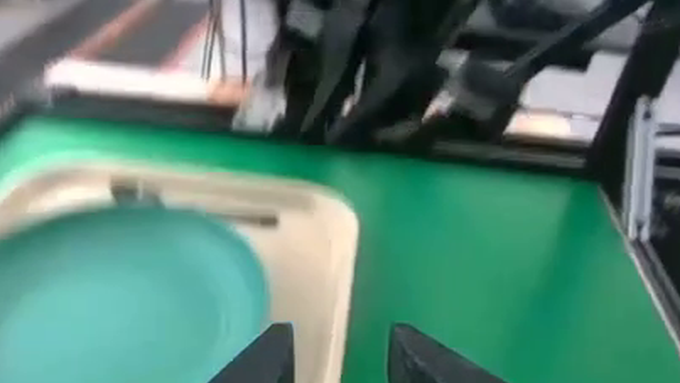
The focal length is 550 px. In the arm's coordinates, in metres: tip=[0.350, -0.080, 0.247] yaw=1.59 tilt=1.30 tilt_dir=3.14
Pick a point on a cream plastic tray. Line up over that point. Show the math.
Cream plastic tray: at (304, 245)
Where the gripper would land: below the picture
Gap right in the picture: about 0.020 m
Gap up in the picture: about 0.370 m
Picture right, in the arm's axes = (cos(yaw), sin(yaw)) = (cos(1.59), sin(1.59)) = (-0.019, 1.000)
Picture up, in the arm's axes = (-sin(yaw), cos(yaw)) = (-1.000, -0.019)
Move = gap right * picture right + gap up * picture up = 0.020 * (-0.019, 1.000) + 0.370 * (-1.000, -0.019) = (-0.370, 0.013) m
Goal = tip + move = (0.350, -0.080) + (-0.370, 0.013) = (-0.020, -0.067) m
Distance to move = sqrt((-0.370)^2 + 0.013^2) = 0.370 m
Lined up before moving (within 0.02 m)? 0.370 >= 0.02, so no
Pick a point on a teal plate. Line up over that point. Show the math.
Teal plate: at (93, 316)
Where the gripper would land: below the picture
Gap right in the picture: about -0.154 m
Gap up in the picture: about 0.253 m
Picture right, in the arm's axes = (cos(yaw), sin(yaw)) = (cos(1.59), sin(1.59)) = (-0.019, 1.000)
Picture up, in the arm's axes = (-sin(yaw), cos(yaw)) = (-1.000, -0.019)
Move = gap right * picture right + gap up * picture up = -0.154 * (-0.019, 1.000) + 0.253 * (-1.000, -0.019) = (-0.250, -0.159) m
Goal = tip + move = (0.350, -0.080) + (-0.250, -0.159) = (0.100, -0.239) m
Distance to move = sqrt((-0.250)^2 + (-0.159)^2) = 0.296 m
Lined up before moving (within 0.02 m)? 0.296 >= 0.02, so no
